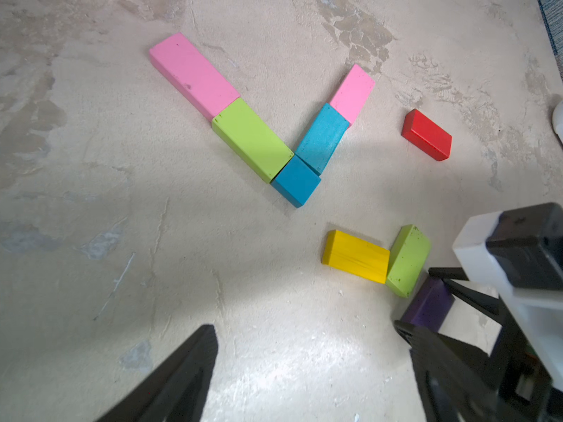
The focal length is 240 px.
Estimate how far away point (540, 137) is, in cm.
40.3
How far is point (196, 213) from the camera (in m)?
0.170
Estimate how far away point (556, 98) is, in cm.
45.6
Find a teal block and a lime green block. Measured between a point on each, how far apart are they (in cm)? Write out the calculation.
Teal block: pixel (321, 139), depth ≈ 21.0 cm
Lime green block: pixel (239, 126), depth ≈ 18.0 cm
Difference in the image plane ≈ 6.3 cm
Depth difference = 21.0 - 18.0 = 3.0 cm
Straight-line distance = sqrt(difference in the image plane^2 + depth difference^2) = sqrt(6.3^2 + 3.0^2) = 7.0 cm
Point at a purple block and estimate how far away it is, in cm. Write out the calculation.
Location: (429, 306)
Edge pixels: (414, 296), (446, 314)
Apparent size = sqrt((446 - 414)^2 + (314 - 296)^2) = 37 px
True size ≈ 3.6 cm
Distance = focal length * true size / apparent size = 240 * 3.6 / 37 = 23.4 cm
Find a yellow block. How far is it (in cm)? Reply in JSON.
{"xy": [352, 255], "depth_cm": 20.1}
